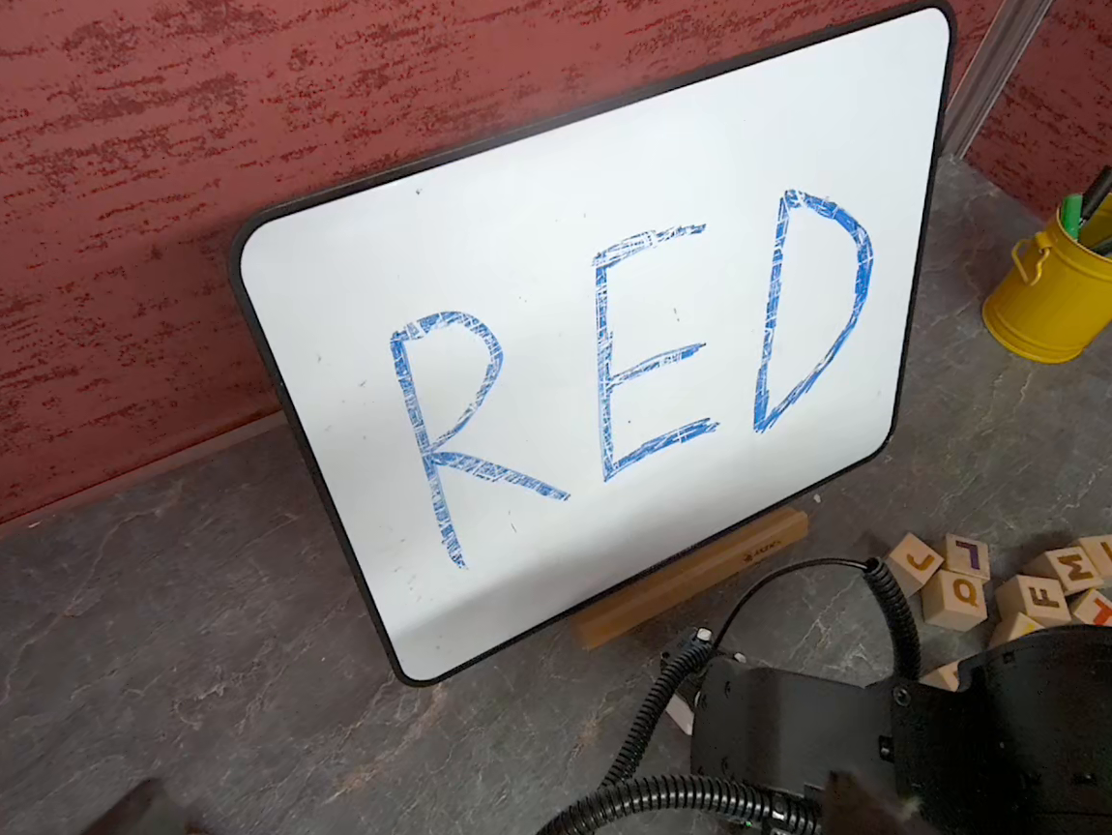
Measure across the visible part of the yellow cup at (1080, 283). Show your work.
Actual span ~ 9.8 cm
Edges: (1039, 232), (1111, 320)
Apparent span = sqrt((1111 - 1039)**2 + (320 - 232)**2) = 114 px
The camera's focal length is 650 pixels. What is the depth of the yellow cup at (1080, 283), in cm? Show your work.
Distance from the camera = focal length * actual span / apparent span = 650 * 9.8 / 114 = 55.9 cm
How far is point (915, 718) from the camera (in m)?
0.233
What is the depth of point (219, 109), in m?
0.420
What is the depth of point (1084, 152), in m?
0.715
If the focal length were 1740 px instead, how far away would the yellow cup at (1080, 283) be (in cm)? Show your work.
Distance from the camera = focal length * actual span / apparent span = 1740 * 9.8 / 114 = 149.6 cm
